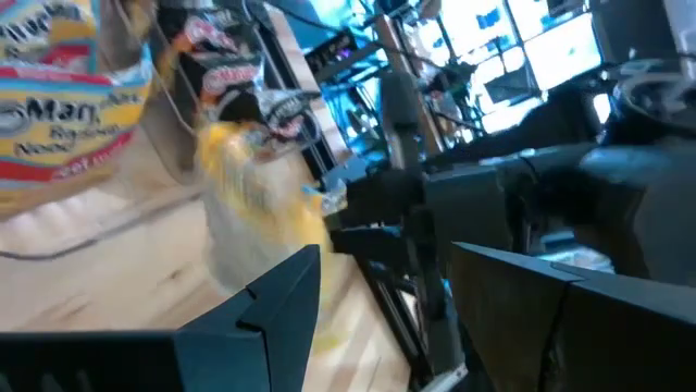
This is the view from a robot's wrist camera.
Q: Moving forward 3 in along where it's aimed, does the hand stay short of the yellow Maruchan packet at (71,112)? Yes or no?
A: Yes.
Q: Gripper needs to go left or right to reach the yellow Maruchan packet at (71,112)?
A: Left.
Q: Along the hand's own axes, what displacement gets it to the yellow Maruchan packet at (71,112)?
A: 7.0 in left, 1.3 in up, 4.5 in forward.
